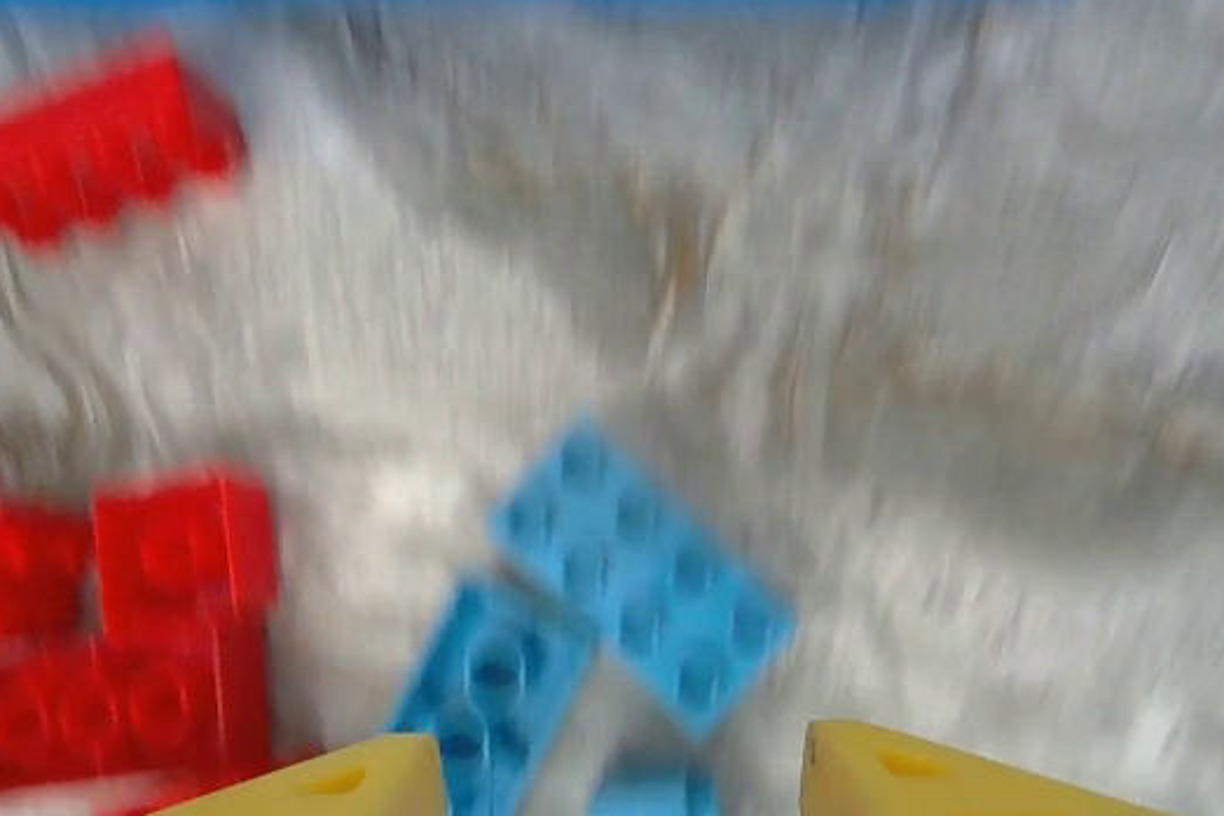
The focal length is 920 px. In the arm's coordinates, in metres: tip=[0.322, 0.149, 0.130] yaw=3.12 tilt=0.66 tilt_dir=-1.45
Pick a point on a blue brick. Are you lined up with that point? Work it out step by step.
Blue brick: at (595, 534)
Where the gripper would land if it went straight down: (675, 694)
Gap right in the picture ~ -0.016 m
Gap up in the picture ~ 0.033 m
Picture right, in the arm's axes = (cos(yaw), sin(yaw)) = (cos(3.12), sin(3.12)) = (-1.000, 0.022)
Picture up, in the arm's axes = (-sin(yaw), cos(yaw)) = (-0.022, -1.000)
Move = gap right * picture right + gap up * picture up = -0.016 * (-1.000, 0.022) + 0.033 * (-0.022, -1.000) = (0.015, -0.033) m
Target = tip + move = (0.322, 0.149) + (0.015, -0.033) = (0.337, 0.116) m
Distance to move = sqrt(0.015**2 + (-0.033)**2) = 0.036 m
Lined up (within 0.02 m)? 0.036 >= 0.02, so no
